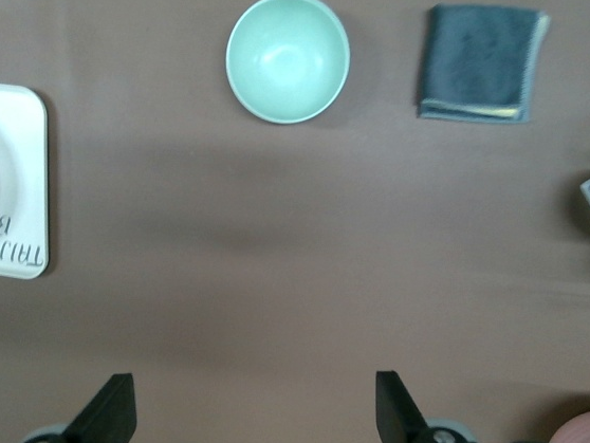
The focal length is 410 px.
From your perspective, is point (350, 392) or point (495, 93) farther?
point (350, 392)

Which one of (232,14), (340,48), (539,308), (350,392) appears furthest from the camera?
(350,392)

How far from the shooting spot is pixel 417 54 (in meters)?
0.486

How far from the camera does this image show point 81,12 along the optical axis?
0.512 metres

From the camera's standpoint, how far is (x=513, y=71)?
0.471 m

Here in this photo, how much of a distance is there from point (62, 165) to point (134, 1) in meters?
0.235

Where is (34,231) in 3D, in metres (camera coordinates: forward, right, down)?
(0.569, -0.371, 0.014)

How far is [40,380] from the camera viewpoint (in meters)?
0.619

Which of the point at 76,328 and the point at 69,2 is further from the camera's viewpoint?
the point at 76,328

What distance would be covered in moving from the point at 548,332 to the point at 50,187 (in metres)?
0.698

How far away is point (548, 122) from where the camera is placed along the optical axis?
48.7 cm

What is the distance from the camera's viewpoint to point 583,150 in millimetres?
489

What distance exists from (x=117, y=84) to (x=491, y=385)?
0.638 metres

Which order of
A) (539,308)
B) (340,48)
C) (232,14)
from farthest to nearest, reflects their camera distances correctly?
(539,308), (232,14), (340,48)

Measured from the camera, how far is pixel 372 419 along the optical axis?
1.903ft

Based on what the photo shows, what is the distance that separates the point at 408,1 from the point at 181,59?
281 mm

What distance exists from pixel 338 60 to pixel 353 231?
8.14 inches

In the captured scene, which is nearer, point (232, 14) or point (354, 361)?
point (232, 14)

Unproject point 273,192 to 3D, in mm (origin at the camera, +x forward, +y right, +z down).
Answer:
(533, -28, -37)

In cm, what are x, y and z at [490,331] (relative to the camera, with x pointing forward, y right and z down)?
(54.1, 25.7, 14.5)

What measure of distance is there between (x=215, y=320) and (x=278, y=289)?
4.10 inches

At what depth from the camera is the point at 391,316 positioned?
54.9 cm

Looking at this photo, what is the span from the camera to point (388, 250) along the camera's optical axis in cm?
53.3
